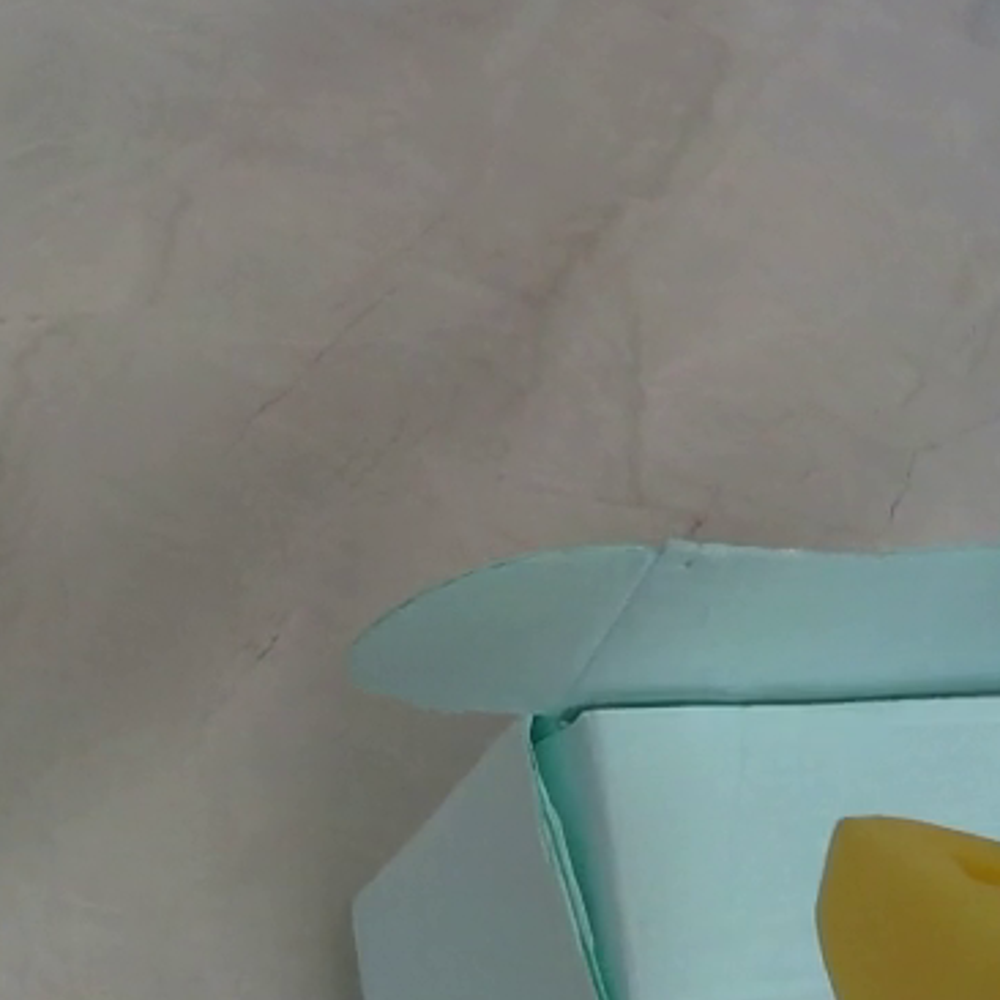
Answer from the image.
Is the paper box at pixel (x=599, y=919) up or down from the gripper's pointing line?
To aim directly at the paper box at pixel (x=599, y=919), the end effector must shift, in its own frame, down.
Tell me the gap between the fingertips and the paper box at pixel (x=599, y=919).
The fingertips are 5.3 cm from the paper box at pixel (x=599, y=919).
